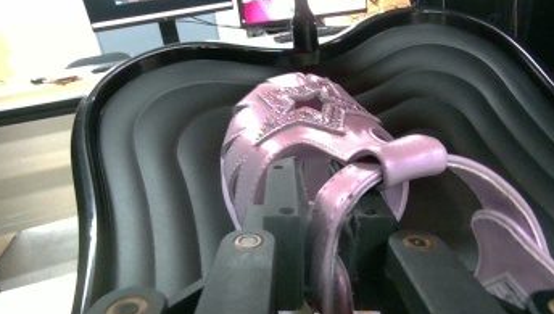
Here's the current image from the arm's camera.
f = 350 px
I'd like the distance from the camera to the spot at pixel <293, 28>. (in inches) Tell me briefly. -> Looks like 8.7 in.
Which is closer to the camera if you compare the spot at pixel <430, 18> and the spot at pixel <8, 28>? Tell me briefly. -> The spot at pixel <430, 18> sits closer.
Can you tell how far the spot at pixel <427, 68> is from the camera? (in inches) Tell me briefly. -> Its depth is about 9.0 in.
